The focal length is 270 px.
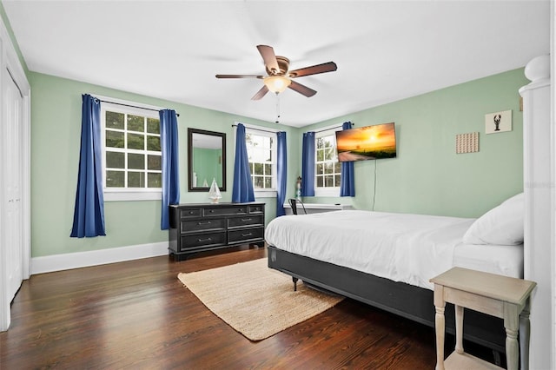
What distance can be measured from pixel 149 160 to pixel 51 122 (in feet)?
4.33

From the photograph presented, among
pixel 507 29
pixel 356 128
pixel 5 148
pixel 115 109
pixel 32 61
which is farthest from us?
pixel 356 128

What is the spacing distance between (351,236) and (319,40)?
1.96 metres

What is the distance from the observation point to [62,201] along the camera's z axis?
3709 millimetres

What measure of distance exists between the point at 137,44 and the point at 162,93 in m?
1.46

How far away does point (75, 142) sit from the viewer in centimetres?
380

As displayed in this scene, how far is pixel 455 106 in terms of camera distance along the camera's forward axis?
12.8 feet

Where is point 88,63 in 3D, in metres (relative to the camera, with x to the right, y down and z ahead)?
(-2.29, -1.46, 3.27)

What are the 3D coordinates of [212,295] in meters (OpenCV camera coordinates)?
(-0.66, 1.12, 2.74)

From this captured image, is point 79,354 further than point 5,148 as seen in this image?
No

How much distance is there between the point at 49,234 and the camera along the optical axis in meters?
3.60

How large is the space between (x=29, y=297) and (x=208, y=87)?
3.23 meters

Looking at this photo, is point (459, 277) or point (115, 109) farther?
point (115, 109)

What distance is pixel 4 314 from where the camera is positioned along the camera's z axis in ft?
6.79

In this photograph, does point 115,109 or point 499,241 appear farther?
point 115,109

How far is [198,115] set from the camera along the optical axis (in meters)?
4.94

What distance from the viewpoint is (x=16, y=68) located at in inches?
107

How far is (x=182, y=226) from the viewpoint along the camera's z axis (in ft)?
13.7

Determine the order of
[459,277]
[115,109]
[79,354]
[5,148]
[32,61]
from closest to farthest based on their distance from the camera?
[459,277], [79,354], [5,148], [32,61], [115,109]

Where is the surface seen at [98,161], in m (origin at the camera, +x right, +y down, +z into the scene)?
(-2.57, -0.33, 3.88)

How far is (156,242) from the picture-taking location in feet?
14.6

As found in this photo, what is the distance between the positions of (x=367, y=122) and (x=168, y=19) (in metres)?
3.73

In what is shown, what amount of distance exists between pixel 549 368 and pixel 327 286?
4.73ft
